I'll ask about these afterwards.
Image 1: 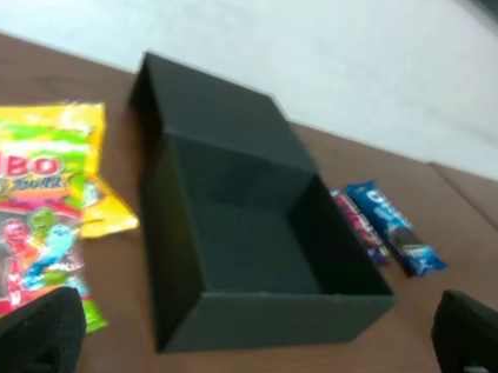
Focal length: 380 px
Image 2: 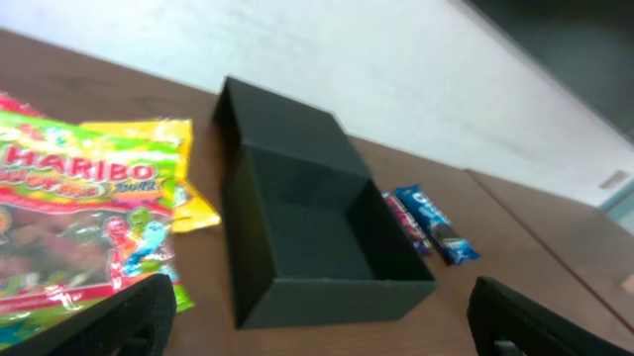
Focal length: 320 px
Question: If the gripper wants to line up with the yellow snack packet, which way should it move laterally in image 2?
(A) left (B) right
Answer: (A)

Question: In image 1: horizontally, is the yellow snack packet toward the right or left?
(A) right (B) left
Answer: (B)

